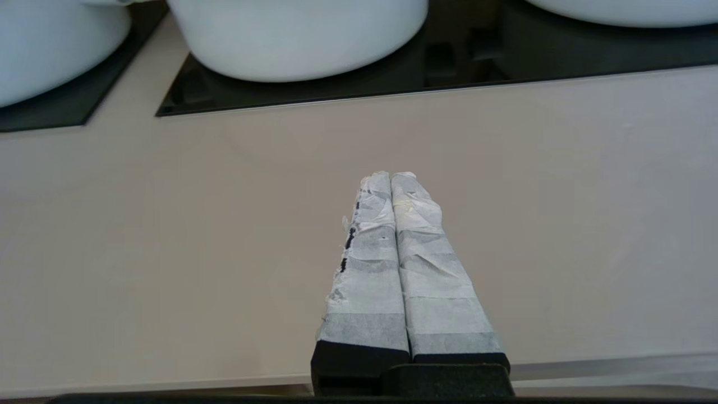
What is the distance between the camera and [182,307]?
268mm

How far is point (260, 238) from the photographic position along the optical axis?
0.301m

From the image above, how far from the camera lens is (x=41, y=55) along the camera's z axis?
1.389ft

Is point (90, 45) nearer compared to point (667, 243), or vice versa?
point (667, 243)

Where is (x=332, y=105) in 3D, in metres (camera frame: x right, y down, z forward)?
(-0.030, -0.112, 0.400)

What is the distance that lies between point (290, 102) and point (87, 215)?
0.744ft

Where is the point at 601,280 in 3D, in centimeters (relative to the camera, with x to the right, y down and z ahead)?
(16.8, 5.1, 25.1)

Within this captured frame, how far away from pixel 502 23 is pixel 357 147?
28.9 centimetres

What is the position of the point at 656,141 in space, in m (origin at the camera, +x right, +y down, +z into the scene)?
(0.267, -0.059, 0.324)

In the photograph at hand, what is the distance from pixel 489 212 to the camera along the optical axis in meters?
0.294

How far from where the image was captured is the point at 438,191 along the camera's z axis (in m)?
0.310

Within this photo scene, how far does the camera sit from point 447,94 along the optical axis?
39.4 centimetres

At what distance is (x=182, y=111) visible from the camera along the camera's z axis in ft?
1.372

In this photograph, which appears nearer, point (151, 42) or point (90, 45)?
point (90, 45)

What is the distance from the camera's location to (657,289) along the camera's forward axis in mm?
243

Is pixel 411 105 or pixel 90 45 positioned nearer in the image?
pixel 411 105

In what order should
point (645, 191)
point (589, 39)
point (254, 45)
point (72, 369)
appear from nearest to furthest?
point (72, 369) → point (645, 191) → point (254, 45) → point (589, 39)

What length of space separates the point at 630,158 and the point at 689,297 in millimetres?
129

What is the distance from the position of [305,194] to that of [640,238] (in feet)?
0.868

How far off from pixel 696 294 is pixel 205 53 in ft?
1.648

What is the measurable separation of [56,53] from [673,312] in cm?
65.0

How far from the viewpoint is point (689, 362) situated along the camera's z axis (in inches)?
8.47

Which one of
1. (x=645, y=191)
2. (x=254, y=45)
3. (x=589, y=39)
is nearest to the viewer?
(x=645, y=191)
